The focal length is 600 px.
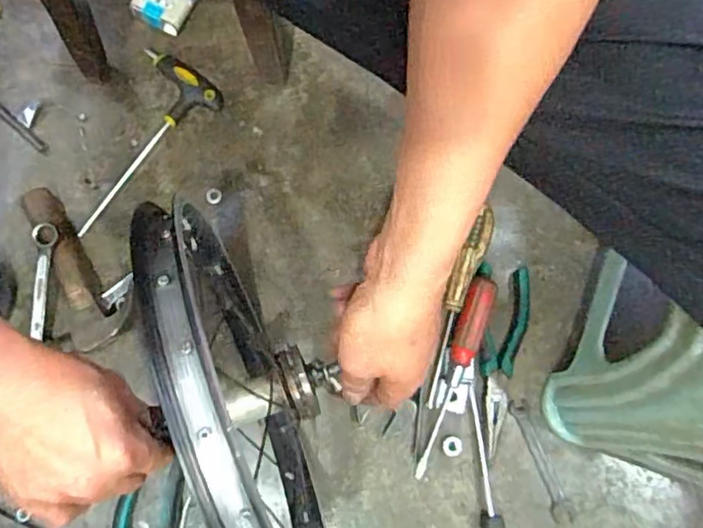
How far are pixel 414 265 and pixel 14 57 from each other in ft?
1.84

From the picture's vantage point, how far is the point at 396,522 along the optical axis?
0.57 metres

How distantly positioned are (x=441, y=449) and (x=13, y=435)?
38.4cm

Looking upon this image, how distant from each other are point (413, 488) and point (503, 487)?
3.40 inches

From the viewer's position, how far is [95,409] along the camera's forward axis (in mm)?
349

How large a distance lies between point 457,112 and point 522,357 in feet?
1.23

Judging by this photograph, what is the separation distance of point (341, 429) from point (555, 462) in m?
0.21

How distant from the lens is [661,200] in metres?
0.37

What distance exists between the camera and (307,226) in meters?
0.62

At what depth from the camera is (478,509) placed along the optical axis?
0.58m

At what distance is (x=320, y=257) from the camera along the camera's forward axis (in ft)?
2.02

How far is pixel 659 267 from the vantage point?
398mm

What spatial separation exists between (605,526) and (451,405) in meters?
0.18

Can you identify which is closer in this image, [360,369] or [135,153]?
[360,369]

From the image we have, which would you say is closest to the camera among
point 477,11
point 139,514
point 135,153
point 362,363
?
point 477,11

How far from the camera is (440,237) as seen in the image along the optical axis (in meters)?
0.33

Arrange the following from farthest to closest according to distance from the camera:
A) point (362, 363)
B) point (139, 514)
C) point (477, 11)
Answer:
point (139, 514) → point (362, 363) → point (477, 11)

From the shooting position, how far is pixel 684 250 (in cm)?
38.3

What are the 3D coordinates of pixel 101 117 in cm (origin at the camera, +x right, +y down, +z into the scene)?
(-26.7, -15.6, 63.2)

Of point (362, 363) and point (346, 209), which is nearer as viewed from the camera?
point (362, 363)

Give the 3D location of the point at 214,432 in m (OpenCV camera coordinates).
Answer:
(-0.067, 0.082, 0.290)

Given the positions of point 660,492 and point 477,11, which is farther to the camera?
point 660,492

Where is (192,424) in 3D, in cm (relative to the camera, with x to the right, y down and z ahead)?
(-7.8, 7.8, 29.1)
